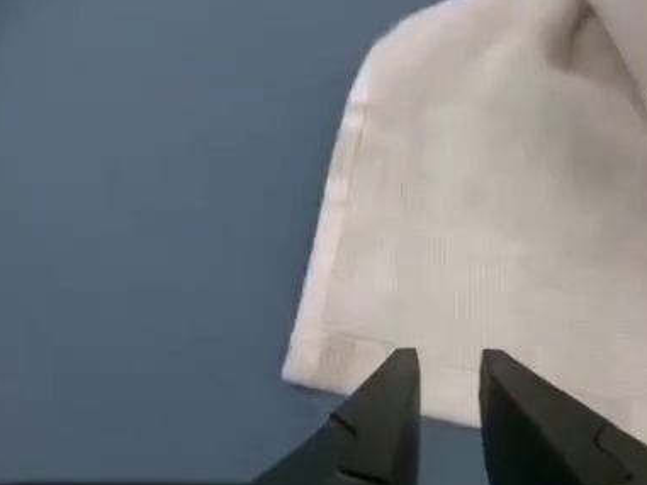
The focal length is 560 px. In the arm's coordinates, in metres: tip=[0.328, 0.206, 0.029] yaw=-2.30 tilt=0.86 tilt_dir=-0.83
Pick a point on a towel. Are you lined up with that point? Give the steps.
Towel: at (364, 333)
Going straight down, the gripper lands at: (426, 416)
Offset right in the image ≈ -0.016 m
Offset up in the image ≈ 0.021 m
Image right, in the arm's axes = (cos(yaw), sin(yaw)) = (cos(-2.30), sin(-2.30)) = (-0.666, -0.746)
Image up, in the arm's axes = (-sin(yaw), cos(yaw)) = (0.746, -0.666)
Move = offset right × image right + offset up × image up = -0.016 × (-0.666, -0.746) + 0.021 × (0.746, -0.666) = (0.026, -0.002) m
Goal = tip + move = (0.328, 0.206) + (0.026, -0.002) = (0.354, 0.204) m
Length of the move = √(0.026² + (-0.002)²) = 0.026 m
Lined up (within 0.02 m)? 0.026 ≥ 0.02, so no
